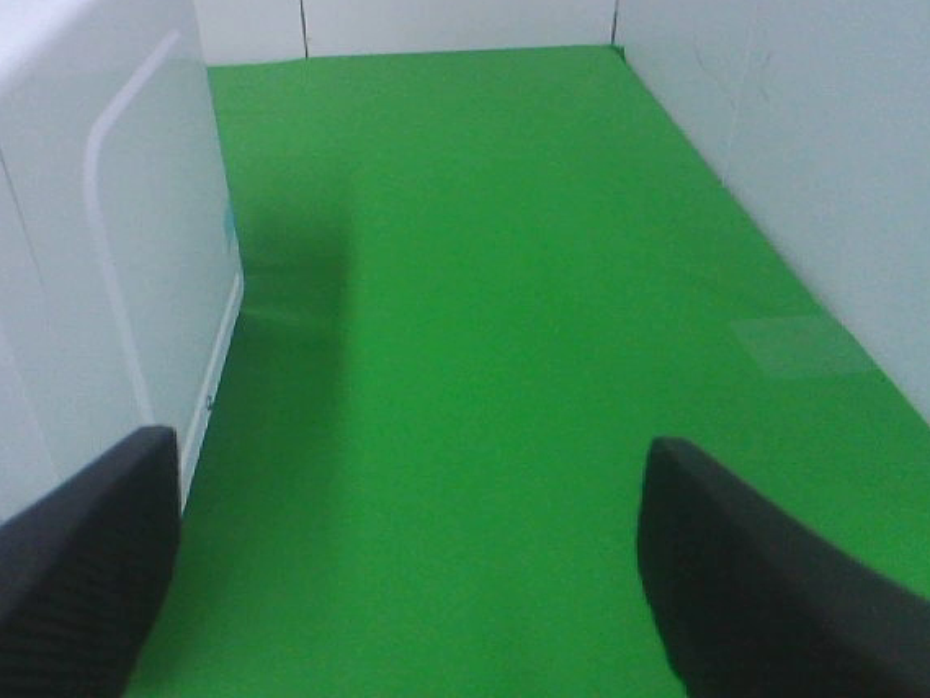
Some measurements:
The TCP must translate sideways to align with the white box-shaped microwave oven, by 0.113 m left.
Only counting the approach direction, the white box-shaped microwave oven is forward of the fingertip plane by 0.157 m.
